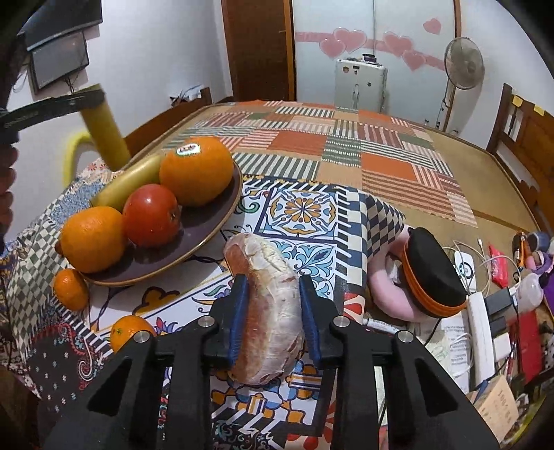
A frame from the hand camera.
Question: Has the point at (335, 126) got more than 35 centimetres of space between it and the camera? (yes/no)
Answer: Yes.

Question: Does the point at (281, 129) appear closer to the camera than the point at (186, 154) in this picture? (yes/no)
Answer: No.

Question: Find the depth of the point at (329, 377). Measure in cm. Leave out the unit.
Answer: 9.6

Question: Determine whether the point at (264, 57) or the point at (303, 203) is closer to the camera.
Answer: point at (303, 203)

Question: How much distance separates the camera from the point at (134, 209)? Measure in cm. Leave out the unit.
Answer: 13.0

